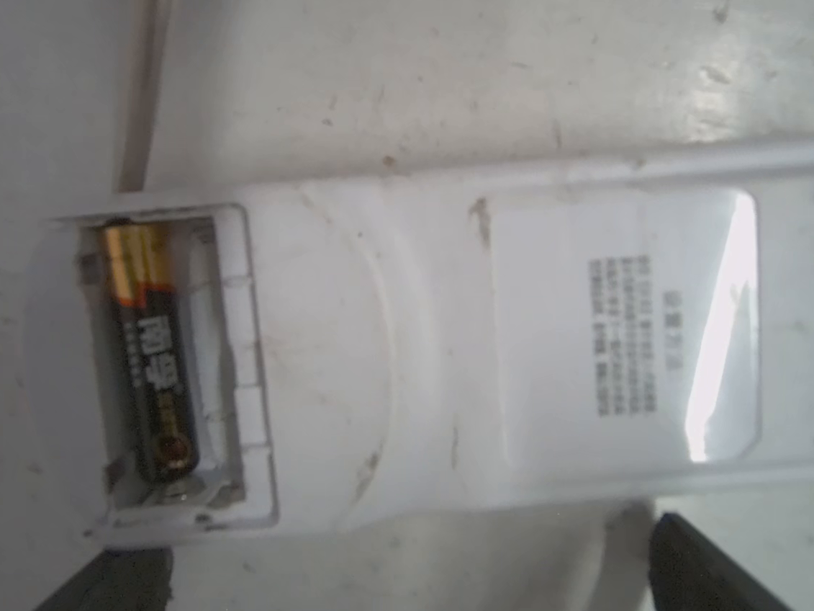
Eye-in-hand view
**Question:** How far off is the battery from whoever took this picture? I need it in inches. No need to be exact. Digits only.
**Answer:** 3

